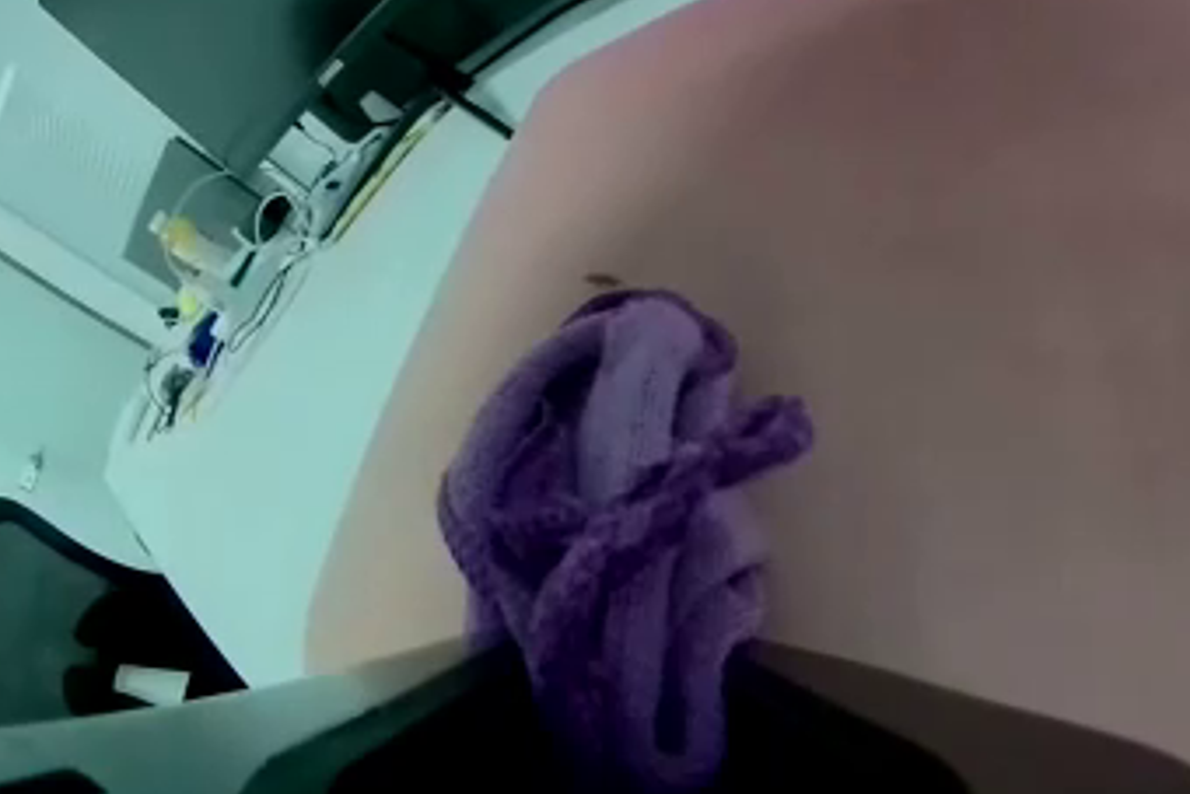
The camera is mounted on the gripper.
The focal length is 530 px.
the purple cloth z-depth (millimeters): 85
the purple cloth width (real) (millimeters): 63
